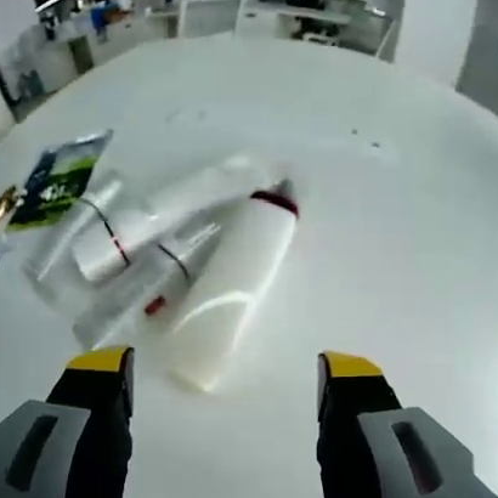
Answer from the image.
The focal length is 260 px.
How wide do my fingers need to spread to hold the white bottle at 216,311 (cm)? Answer in JSON.
=> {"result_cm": 3.6}
How far is the white bottle at 216,311 from me, looking through this camera (cm)? Answer in JSON.
=> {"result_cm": 13.2}
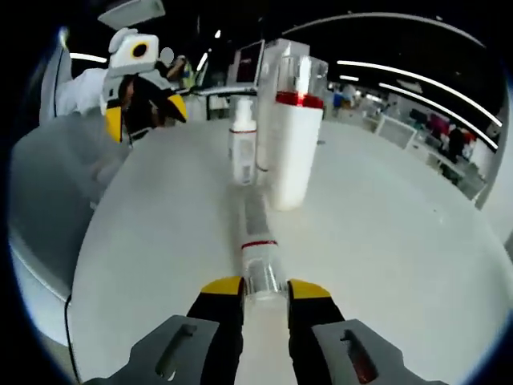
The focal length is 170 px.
How wide do my fingers need to spread to hold the smaller white bottle at 243,132 (cm)? Answer in JSON.
=> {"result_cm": 2.9}
How far is the smaller white bottle at 243,132 from me, looking through this camera (cm)? Answer in JSON.
=> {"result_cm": 17.5}
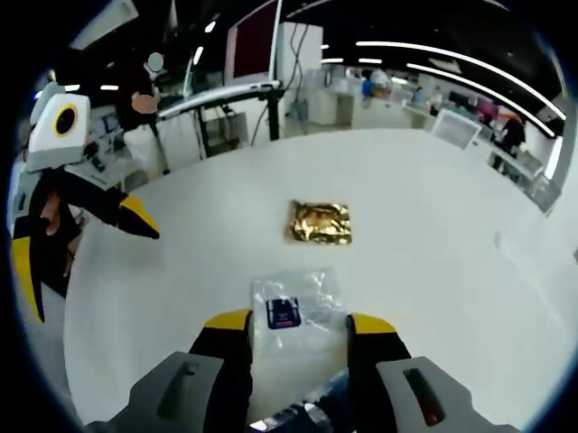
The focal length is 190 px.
How wide do my fingers need to spread to hold the gold foil packet (cm)? Answer in JSON.
=> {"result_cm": 6.1}
How far is the gold foil packet from me, looking through this camera (cm)? Answer in JSON.
=> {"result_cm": 19.0}
